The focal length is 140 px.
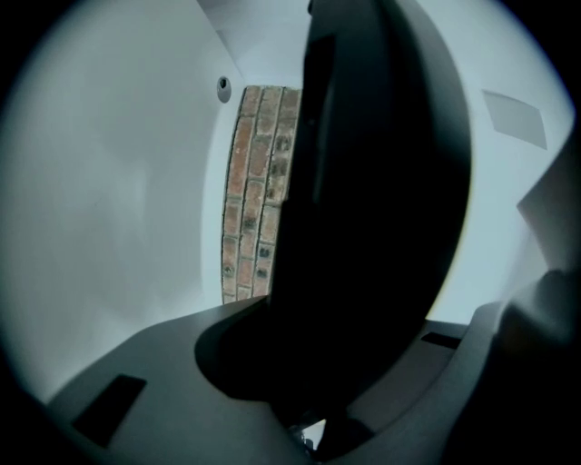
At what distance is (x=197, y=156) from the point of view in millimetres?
271

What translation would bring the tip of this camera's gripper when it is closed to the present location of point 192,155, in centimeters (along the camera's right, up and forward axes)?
(-24.0, 23.2, 14.3)

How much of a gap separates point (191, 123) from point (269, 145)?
0.801ft

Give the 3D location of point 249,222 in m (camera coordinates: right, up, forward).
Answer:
(-0.158, 0.040, 0.487)

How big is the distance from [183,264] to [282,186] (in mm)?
381

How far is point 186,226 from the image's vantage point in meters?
0.301

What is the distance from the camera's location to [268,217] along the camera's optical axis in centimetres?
48.4

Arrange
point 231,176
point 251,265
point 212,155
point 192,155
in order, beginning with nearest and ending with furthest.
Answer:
point 192,155, point 212,155, point 231,176, point 251,265

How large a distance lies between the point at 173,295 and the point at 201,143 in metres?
0.396

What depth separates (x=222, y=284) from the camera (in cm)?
57.7

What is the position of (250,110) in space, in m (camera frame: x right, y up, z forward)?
(-0.142, 0.409, 0.360)

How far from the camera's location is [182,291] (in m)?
0.313

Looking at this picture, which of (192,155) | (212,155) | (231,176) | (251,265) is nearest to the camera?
(192,155)

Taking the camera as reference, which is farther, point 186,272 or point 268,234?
point 268,234

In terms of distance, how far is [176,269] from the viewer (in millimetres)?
287

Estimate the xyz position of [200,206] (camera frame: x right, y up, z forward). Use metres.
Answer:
(-0.256, 0.073, 0.338)

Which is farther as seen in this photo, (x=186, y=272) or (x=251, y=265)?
(x=251, y=265)

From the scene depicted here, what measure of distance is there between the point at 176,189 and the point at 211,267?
0.324 metres

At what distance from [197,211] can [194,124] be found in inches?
8.49

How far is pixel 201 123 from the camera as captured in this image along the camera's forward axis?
237mm

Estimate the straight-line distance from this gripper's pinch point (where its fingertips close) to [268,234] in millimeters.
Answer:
410

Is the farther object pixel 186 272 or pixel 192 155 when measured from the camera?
pixel 186 272

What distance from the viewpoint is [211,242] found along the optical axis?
43.7cm

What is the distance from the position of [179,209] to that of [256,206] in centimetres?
24.8

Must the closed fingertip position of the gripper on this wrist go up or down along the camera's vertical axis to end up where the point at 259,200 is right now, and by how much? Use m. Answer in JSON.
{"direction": "up", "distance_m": 0.166}

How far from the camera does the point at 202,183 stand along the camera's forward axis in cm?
32.2
